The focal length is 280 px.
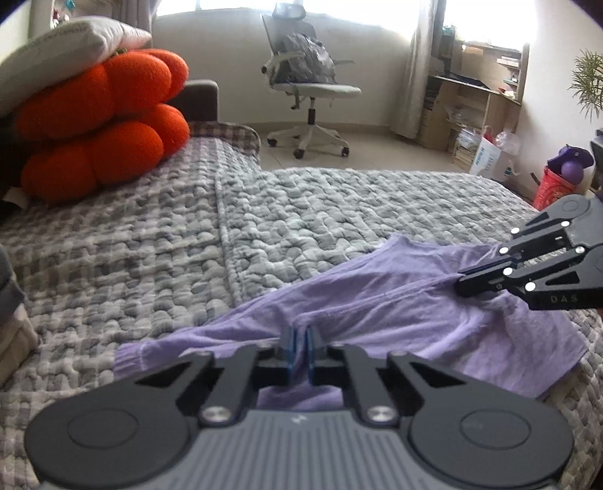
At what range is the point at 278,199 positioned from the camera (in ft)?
1.04

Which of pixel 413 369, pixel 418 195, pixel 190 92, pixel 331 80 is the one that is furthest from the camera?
pixel 331 80

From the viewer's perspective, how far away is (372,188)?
371mm

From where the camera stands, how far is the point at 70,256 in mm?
235

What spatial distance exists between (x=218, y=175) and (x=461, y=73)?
9.409 ft

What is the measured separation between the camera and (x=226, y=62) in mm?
1687

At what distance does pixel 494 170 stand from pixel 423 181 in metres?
1.73

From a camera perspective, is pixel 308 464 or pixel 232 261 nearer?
pixel 308 464

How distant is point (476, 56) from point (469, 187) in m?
2.54

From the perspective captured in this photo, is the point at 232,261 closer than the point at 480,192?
Yes

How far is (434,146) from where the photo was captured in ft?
7.35

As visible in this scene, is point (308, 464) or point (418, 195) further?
point (418, 195)

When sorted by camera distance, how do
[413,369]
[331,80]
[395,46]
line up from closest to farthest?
[413,369], [331,80], [395,46]

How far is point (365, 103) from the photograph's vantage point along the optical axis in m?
2.21

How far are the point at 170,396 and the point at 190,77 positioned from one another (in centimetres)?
230.1

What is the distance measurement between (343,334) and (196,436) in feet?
0.42

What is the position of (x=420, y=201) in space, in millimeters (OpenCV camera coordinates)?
(167, -88, 356)

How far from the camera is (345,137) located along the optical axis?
214.9 centimetres

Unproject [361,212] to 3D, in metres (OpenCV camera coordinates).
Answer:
(0.072, -0.062, 0.316)

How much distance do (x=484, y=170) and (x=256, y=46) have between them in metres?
1.94

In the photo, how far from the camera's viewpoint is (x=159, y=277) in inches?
9.45

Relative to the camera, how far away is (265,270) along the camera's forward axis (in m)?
0.23

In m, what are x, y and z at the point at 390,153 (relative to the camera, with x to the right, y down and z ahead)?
(0.687, -0.843, 1.924)
